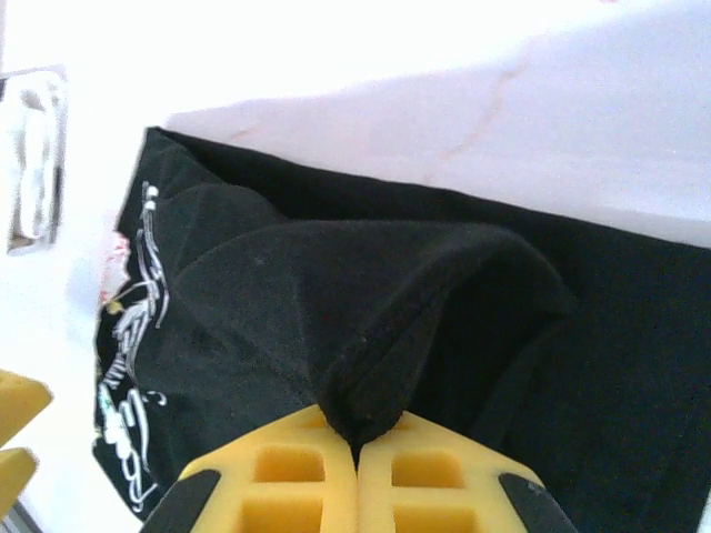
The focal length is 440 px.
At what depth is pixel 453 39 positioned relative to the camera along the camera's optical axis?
0.195 meters

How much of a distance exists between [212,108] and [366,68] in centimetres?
12.3

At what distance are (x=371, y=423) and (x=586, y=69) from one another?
6.29 inches

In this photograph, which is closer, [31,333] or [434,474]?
[434,474]

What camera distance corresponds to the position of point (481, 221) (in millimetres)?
183

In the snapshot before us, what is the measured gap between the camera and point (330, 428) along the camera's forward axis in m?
0.079

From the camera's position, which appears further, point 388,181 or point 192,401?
point 192,401

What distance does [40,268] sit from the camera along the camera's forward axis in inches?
18.00

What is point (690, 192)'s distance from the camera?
146 millimetres

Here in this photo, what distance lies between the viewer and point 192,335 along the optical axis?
0.240 m

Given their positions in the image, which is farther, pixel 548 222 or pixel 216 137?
pixel 216 137

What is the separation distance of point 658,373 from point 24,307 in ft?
1.890

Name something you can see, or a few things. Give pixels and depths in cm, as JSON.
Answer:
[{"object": "raised hem", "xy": [372, 383], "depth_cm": 7.9}]

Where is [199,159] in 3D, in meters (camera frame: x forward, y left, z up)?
(0.286, 0.101, 0.070)

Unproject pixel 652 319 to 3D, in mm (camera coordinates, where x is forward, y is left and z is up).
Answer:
(147, -102, -18)

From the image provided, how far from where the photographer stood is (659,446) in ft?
0.470

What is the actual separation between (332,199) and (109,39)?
0.980 feet

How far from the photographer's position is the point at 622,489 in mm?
147
